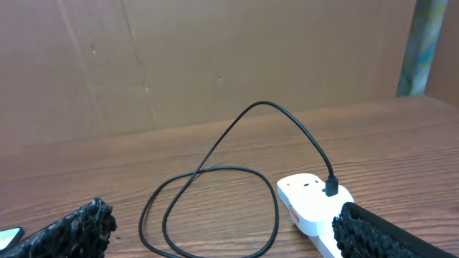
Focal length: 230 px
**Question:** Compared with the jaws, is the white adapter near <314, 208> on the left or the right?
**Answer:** right

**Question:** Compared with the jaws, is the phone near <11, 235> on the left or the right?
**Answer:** left

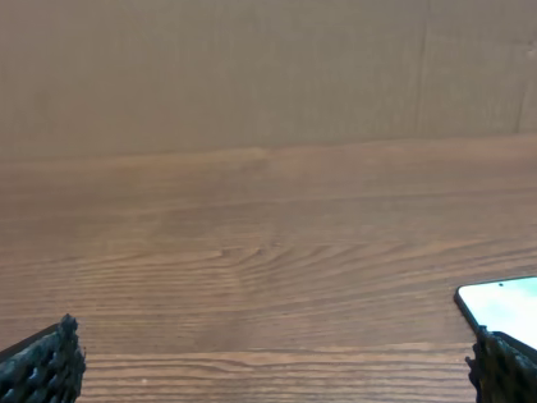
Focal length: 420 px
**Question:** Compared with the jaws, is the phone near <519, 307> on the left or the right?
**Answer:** right

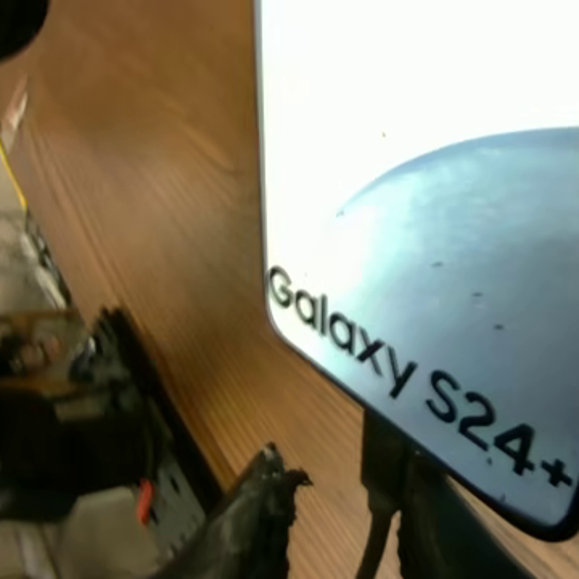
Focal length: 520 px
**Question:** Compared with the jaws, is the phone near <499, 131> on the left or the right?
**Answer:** right

